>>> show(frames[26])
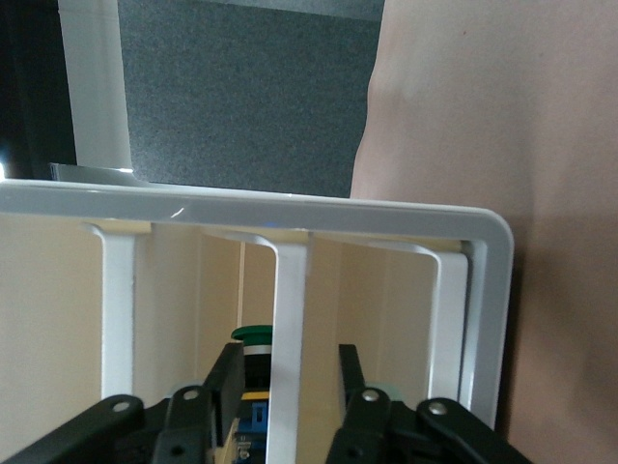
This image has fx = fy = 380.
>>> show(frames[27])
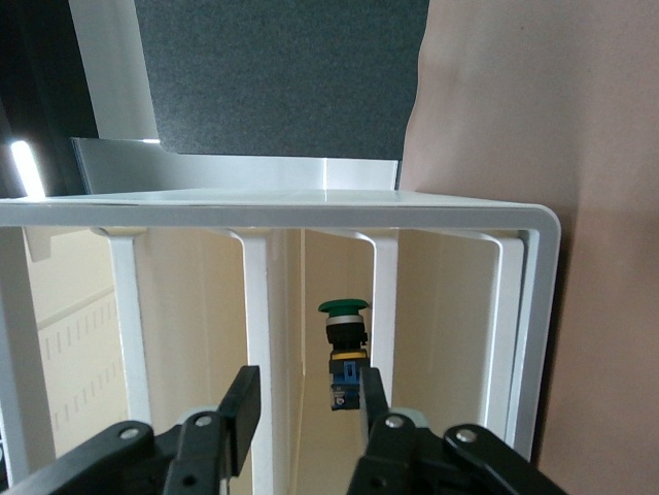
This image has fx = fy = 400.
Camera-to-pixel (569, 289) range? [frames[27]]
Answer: Depth: 0.200 m.
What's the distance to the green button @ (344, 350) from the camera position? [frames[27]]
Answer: The depth is 0.295 m.
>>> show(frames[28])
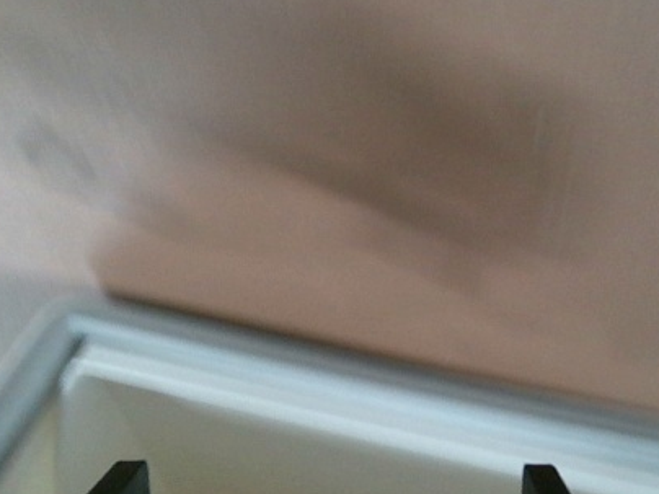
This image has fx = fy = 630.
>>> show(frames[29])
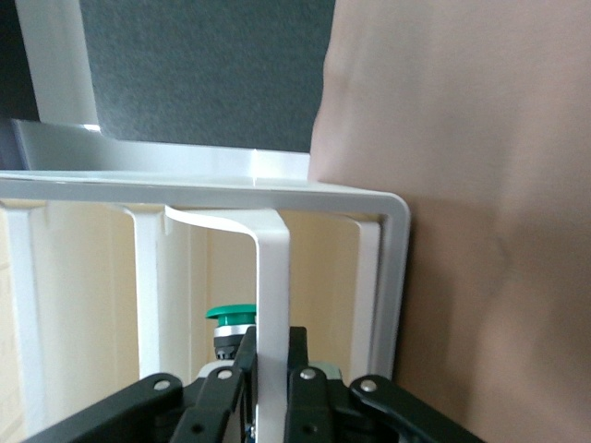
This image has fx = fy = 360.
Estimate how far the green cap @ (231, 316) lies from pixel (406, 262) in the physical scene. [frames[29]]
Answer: approx 0.114 m
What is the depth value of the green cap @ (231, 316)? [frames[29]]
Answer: It's roughly 0.216 m from the lens.
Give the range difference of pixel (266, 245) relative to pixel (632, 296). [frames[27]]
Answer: Pixel (266, 245) sits 0.045 m further back.
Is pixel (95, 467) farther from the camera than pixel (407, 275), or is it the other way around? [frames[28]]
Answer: The farther one is pixel (95, 467).
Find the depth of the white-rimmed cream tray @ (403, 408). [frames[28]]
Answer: That's 0.226 m.
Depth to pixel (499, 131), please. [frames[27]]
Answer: 0.285 m from the camera.
